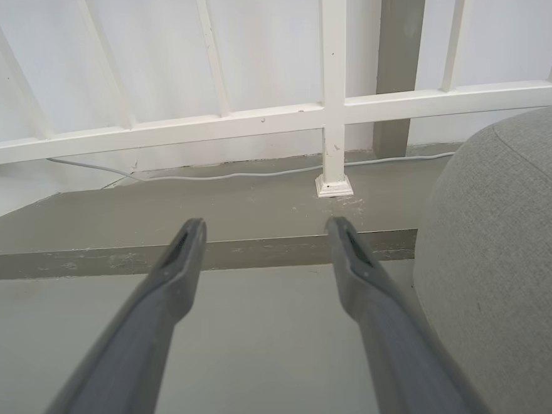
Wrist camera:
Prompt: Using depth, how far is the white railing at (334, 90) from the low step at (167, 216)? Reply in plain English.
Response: The Euclidean distance from the white railing at (334, 90) to the low step at (167, 216) measures 412 mm.

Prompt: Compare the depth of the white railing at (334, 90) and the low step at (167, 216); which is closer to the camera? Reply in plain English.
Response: Comparing the white railing at (334, 90) and the low step at (167, 216), the smaller distance from the camera belongs to the white railing.

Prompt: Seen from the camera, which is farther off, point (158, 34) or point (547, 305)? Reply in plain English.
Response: Given point (158, 34) and point (547, 305), the farther one from the lens is point (158, 34).

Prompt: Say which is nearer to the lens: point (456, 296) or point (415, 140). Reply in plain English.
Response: Measured from the camera, the closer of point (456, 296) and point (415, 140) is point (456, 296).

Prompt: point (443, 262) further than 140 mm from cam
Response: yes

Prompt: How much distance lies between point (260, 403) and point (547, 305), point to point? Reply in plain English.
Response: Point (547, 305) lies at a distance from point (260, 403) of about 340 mm.

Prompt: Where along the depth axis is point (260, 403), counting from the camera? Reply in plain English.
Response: The estimated depth of point (260, 403) from the camera is 397 mm.

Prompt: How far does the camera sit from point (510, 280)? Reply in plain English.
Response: Seen from the camera, point (510, 280) lies at a depth of 217 mm.

